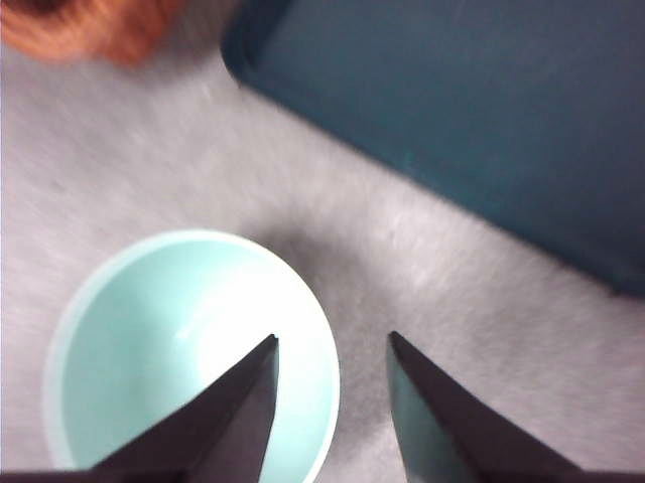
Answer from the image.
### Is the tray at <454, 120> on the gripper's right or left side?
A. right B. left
A.

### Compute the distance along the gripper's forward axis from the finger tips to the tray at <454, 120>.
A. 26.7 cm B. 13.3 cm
B.

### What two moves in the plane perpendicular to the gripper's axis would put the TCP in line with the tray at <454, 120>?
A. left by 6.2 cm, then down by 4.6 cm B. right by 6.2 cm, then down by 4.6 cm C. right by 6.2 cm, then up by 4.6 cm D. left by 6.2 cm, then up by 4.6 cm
C.

